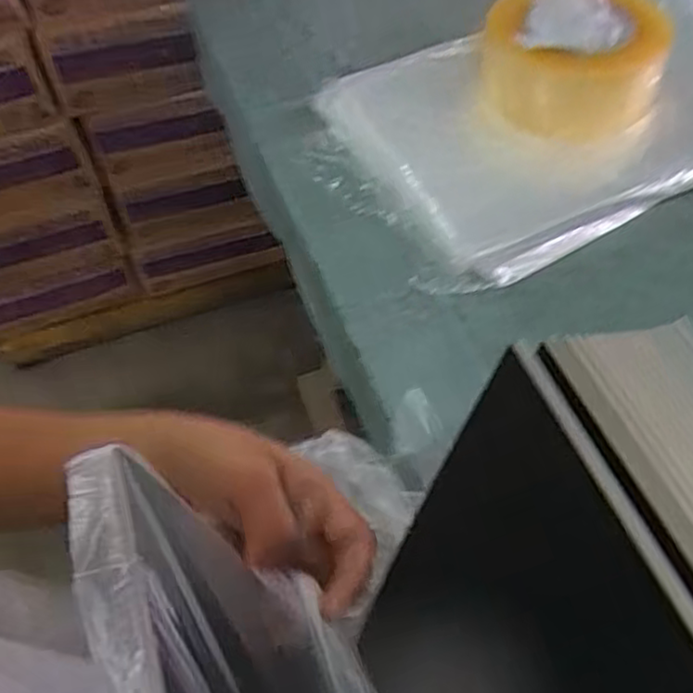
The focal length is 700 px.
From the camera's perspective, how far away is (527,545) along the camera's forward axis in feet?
1.046

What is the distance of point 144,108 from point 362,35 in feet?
2.050

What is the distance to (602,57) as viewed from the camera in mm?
528

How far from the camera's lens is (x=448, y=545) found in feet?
1.046

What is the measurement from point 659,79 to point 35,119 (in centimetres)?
101.7

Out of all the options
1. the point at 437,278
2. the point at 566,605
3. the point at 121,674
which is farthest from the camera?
the point at 437,278

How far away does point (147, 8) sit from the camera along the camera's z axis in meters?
1.248

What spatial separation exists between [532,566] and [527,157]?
1.041 ft

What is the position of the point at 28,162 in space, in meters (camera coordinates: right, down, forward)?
(-0.550, -0.314, 1.287)

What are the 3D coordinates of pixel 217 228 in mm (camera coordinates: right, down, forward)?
(-245, -223, 1389)

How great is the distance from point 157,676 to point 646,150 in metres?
0.509

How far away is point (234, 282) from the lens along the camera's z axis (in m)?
1.514

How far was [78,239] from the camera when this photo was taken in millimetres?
1403

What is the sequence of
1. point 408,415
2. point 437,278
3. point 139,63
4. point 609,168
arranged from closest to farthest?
point 408,415 → point 437,278 → point 609,168 → point 139,63

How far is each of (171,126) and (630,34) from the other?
896 mm

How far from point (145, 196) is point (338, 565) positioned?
3.897ft

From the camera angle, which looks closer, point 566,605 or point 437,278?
point 566,605

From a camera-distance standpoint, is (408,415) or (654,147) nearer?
(408,415)

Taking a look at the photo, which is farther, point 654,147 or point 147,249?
point 147,249

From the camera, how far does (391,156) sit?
1.726ft

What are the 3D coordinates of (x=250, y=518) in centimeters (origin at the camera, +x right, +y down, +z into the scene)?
(-4.1, 7.5, 30.0)

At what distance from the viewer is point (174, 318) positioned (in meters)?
1.605

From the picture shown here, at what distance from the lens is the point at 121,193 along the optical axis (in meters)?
1.344
